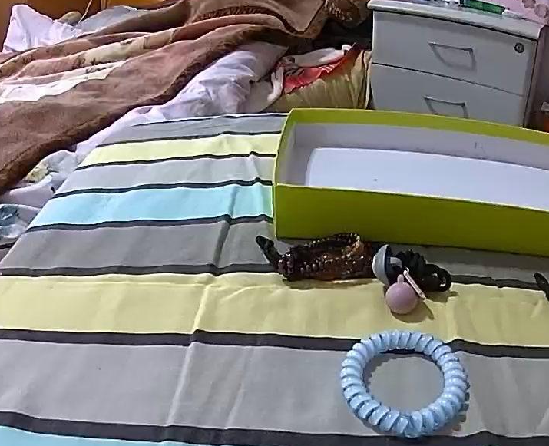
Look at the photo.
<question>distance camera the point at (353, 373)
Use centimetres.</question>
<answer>~17.9 centimetres.</answer>
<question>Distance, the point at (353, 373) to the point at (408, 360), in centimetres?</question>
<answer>~3.0 centimetres.</answer>
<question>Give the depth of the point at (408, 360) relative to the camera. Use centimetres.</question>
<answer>~19.2 centimetres.</answer>
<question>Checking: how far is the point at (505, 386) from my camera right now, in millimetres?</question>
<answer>~177 millimetres.</answer>
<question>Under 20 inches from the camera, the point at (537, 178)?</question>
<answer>Yes.</answer>
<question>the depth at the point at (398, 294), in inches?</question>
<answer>~8.5 inches.</answer>
